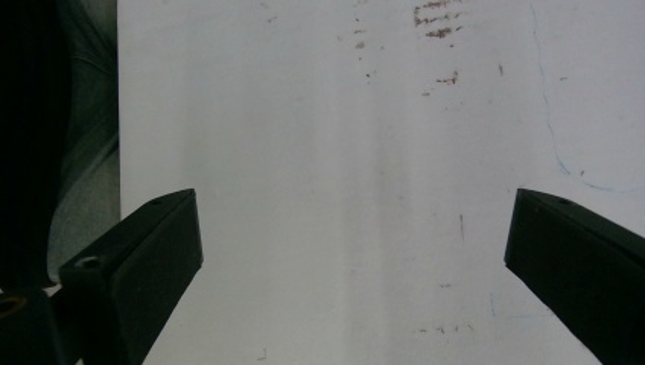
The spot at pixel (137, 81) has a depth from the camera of 24.9 centimetres.
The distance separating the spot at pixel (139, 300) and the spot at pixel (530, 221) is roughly 9.6 centimetres.
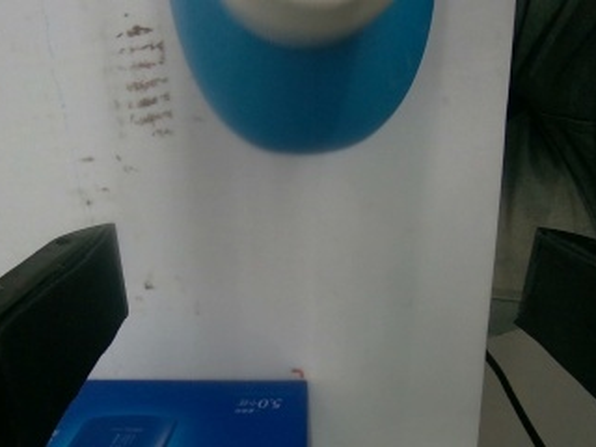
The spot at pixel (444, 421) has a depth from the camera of 33.5 centimetres.
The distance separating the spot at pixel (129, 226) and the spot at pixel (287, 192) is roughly 12.0 centimetres.
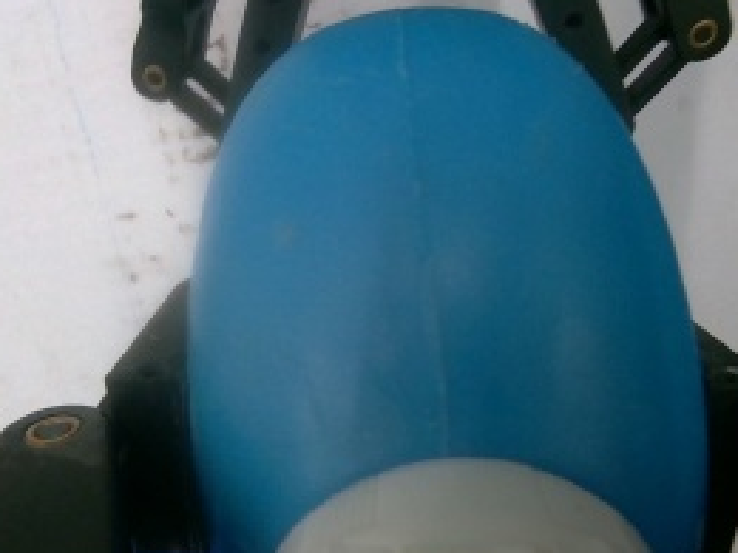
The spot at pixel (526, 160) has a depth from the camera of 7.4 centimetres.
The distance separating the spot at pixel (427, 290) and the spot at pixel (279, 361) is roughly 1.9 centimetres.
